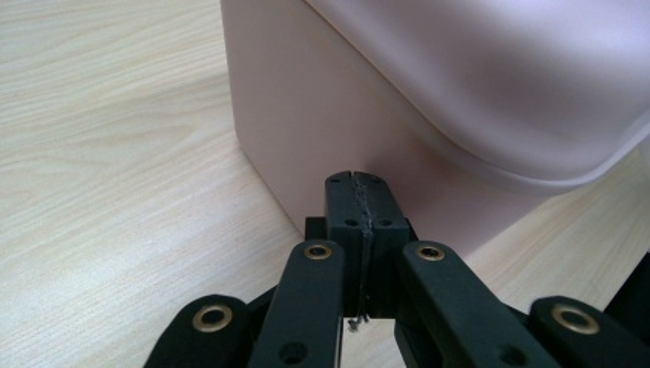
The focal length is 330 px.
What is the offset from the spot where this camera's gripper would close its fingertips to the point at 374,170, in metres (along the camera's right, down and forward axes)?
(0.004, -0.010, -0.017)

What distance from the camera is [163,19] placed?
285mm

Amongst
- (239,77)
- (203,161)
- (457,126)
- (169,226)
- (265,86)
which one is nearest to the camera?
(457,126)

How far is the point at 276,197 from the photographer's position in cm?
19.3

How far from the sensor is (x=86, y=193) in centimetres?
18.5

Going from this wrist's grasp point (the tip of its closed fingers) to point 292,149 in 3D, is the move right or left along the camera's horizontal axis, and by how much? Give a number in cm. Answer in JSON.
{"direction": "left", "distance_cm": 2.5}

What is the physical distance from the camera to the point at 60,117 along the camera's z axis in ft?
0.693

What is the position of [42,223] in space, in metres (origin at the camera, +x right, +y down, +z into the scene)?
(-0.147, 0.021, 0.172)

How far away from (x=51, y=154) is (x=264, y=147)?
13.2cm

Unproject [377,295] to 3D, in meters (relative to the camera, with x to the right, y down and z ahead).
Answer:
(0.013, 0.027, 0.080)

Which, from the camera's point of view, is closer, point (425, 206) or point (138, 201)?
point (425, 206)

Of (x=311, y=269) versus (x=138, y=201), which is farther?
(x=138, y=201)

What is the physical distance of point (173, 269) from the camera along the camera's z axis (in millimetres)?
169

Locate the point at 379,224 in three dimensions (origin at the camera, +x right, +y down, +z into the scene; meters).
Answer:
(0.013, 0.010, 0.078)

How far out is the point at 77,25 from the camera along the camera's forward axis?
26.5cm

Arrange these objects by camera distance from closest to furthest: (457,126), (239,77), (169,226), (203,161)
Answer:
(457,126)
(239,77)
(169,226)
(203,161)

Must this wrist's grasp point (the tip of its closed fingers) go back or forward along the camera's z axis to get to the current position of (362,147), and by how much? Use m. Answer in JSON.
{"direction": "back", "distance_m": 0.019}

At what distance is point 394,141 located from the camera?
8.3 cm

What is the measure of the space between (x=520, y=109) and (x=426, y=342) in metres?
0.050

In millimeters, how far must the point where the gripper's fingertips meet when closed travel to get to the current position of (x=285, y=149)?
56

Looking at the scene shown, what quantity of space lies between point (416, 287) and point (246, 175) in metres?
0.158

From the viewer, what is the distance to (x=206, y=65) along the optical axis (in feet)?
0.852

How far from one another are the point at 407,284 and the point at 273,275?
11.6 cm

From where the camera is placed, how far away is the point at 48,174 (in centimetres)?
18.8

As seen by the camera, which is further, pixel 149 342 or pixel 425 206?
pixel 149 342

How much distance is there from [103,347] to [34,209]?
0.286ft

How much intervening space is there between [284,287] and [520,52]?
0.059 meters
